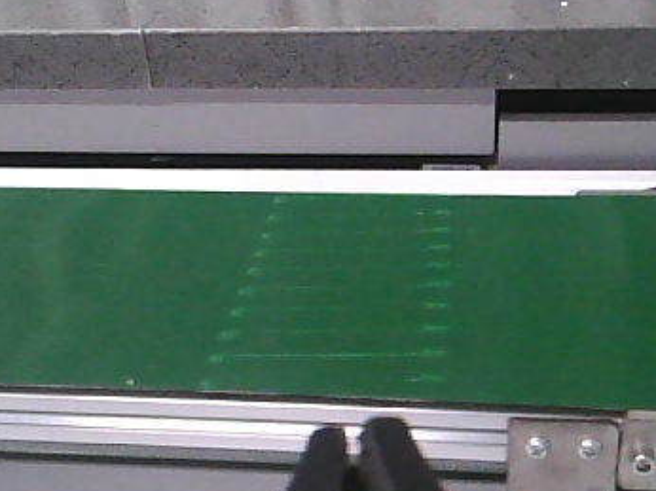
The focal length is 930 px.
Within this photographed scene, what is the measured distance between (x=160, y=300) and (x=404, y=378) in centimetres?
10.5

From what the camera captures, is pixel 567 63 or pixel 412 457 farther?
pixel 567 63

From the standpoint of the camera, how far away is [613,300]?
341 mm

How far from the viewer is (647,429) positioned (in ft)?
0.922

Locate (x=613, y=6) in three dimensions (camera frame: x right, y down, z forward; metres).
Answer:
(0.181, -0.151, 0.588)

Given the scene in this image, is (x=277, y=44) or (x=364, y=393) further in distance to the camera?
(x=277, y=44)

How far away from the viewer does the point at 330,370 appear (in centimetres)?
31.2

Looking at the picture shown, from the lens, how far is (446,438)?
11.71 inches

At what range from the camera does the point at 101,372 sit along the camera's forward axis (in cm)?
31.7

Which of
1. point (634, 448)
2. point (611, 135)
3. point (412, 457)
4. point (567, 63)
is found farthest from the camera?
point (611, 135)

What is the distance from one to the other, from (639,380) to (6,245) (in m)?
0.262

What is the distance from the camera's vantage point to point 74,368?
320 mm

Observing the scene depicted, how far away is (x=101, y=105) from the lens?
24.62 inches

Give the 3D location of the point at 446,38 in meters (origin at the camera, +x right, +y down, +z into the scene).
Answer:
(0.072, -0.125, 0.563)

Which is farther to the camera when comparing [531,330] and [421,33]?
[421,33]

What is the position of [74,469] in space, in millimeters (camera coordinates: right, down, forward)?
(-102, 90, 383)

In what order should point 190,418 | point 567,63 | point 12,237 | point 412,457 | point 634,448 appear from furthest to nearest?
point 567,63, point 12,237, point 190,418, point 634,448, point 412,457

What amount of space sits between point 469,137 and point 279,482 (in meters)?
0.312

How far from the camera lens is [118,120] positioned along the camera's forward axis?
2.064ft

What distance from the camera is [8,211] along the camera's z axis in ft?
1.413

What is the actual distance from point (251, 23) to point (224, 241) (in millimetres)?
239

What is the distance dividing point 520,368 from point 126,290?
0.155 metres

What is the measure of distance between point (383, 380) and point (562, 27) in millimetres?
325
